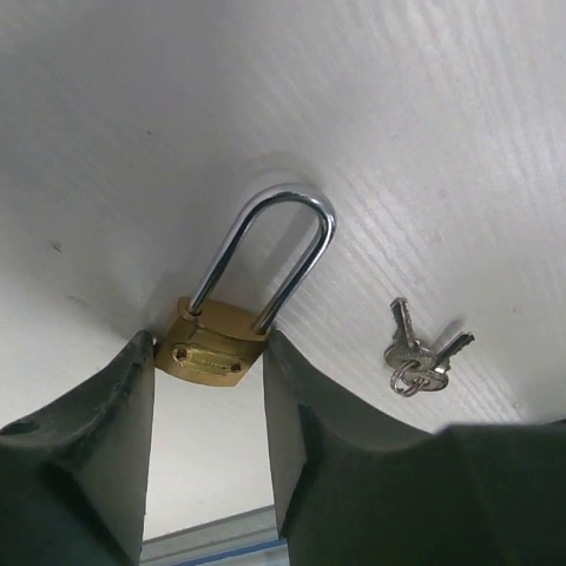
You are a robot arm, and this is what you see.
Prompt: Which edge of the image, left or right, should be trimmed inward to remove the brass padlock while keeping the key at 407,348?
Response: left

Prompt: Put a dot at the midpoint of the key at 407,348 and the brass padlock: is the brass padlock to the dot's right or left?
Response: left

